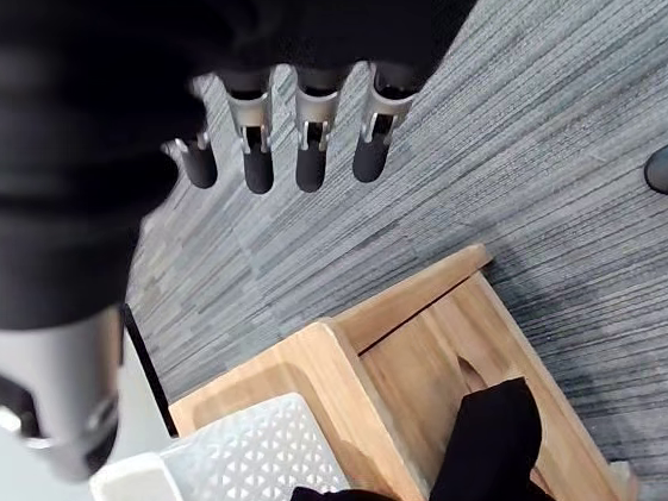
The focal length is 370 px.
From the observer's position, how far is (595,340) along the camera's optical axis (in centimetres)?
63.1

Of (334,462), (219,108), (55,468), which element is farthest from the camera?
(219,108)

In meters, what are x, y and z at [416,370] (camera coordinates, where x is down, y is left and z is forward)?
(0.127, -0.086, 0.394)

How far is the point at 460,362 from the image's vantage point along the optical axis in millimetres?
466

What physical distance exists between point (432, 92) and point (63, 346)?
773 mm

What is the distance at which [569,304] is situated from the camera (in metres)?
0.64

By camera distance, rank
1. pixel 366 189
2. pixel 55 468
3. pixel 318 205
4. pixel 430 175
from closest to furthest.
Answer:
pixel 55 468 → pixel 430 175 → pixel 366 189 → pixel 318 205

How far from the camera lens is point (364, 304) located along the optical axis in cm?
40.4

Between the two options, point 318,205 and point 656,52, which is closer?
point 656,52

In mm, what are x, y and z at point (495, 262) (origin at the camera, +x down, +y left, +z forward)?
(23, -296, 708)

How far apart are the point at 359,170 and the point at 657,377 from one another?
673 millimetres

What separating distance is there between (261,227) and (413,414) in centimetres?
90.7

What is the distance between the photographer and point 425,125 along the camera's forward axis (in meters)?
0.75

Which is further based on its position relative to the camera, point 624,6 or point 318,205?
point 318,205

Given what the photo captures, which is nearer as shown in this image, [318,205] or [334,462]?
[334,462]

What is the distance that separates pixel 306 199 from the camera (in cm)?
101.0

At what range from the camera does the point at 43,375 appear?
6.0 centimetres

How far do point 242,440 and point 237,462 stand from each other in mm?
17

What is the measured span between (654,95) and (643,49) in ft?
0.21

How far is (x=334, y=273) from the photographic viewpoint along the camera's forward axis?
3.248 ft

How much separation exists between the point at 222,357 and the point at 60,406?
1.58 metres

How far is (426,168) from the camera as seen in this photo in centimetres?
76.1

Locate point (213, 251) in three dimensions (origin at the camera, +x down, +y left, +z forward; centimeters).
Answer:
(0.5, 46.5, 140.9)
